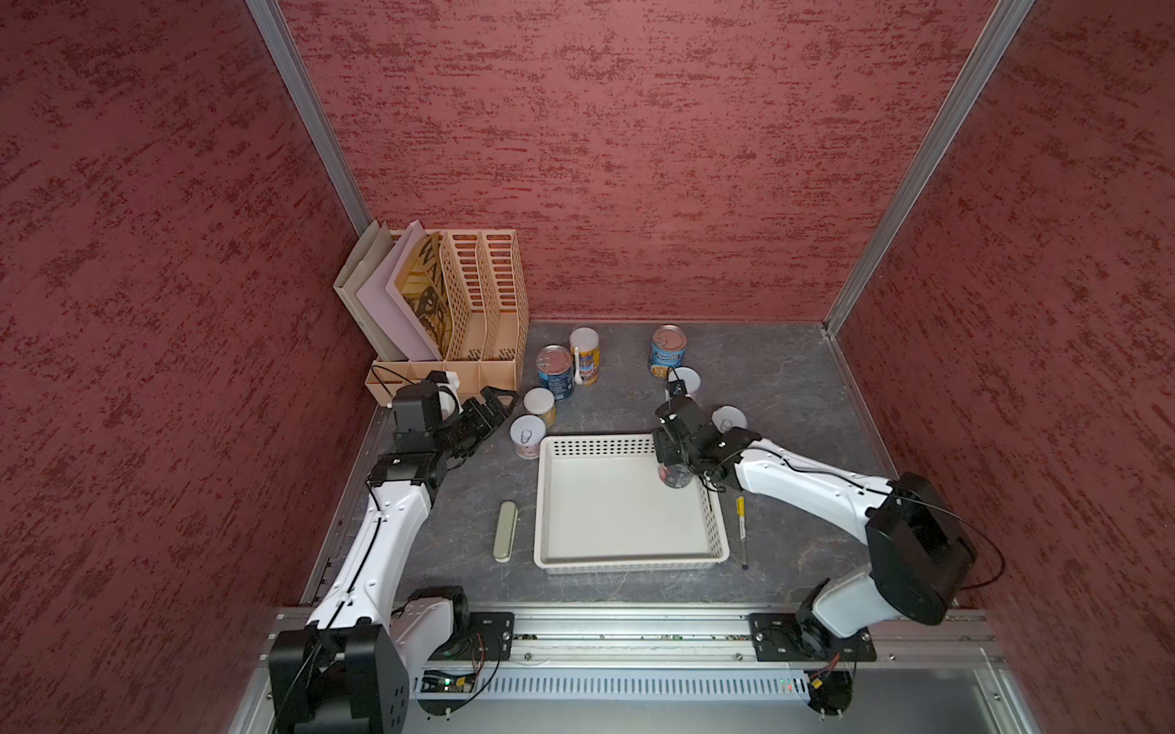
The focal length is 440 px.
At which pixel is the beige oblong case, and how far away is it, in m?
(508, 512), 0.857 m
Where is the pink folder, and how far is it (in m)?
(383, 295), 0.881 m
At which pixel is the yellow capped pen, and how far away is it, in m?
(742, 501), 0.899 m
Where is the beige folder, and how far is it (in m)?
(376, 243), 0.957 m
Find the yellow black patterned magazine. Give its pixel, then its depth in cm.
(424, 282), 100.4 cm
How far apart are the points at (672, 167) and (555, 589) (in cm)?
86.0
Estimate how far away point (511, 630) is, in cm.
75.7
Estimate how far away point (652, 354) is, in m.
1.064
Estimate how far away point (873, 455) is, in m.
1.000
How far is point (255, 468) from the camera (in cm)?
72.1
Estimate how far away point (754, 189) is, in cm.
96.3
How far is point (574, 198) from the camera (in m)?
0.980
